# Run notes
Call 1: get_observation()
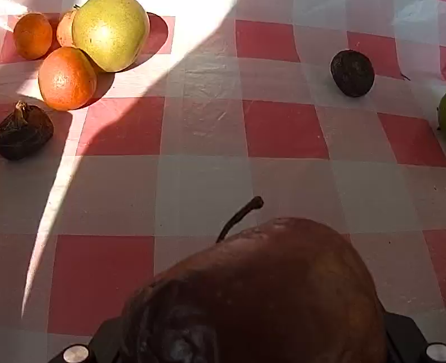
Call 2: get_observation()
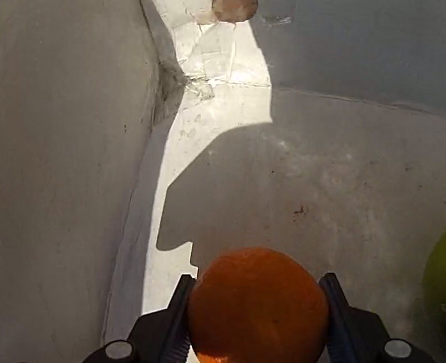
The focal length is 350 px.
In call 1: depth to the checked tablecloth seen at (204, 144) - 21.3 cm.
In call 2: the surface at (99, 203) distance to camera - 12.3 cm.
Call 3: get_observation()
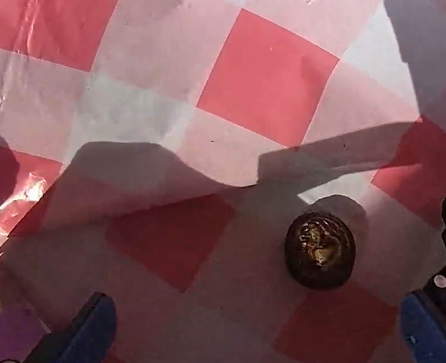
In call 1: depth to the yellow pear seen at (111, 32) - 21.1 cm.
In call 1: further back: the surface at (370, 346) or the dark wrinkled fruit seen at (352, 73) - The dark wrinkled fruit seen at (352, 73).
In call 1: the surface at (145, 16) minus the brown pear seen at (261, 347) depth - 17.0 cm.
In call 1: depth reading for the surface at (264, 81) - 25.3 cm.
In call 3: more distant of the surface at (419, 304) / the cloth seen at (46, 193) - The cloth seen at (46, 193).
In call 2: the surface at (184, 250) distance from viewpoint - 13.8 cm.
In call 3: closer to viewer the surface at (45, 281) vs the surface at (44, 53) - The surface at (44, 53).
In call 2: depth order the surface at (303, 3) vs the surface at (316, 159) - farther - The surface at (316, 159).
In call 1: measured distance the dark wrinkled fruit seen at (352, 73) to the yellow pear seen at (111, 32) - 17.0 cm.
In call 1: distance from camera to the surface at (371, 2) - 27.1 cm.
